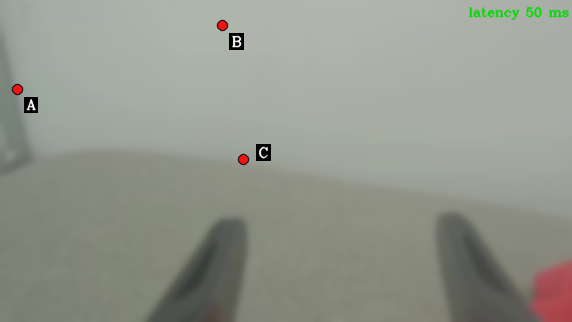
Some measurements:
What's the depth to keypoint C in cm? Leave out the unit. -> 65.3
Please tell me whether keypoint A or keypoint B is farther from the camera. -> keypoint A
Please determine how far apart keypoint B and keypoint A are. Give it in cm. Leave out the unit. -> 30.9
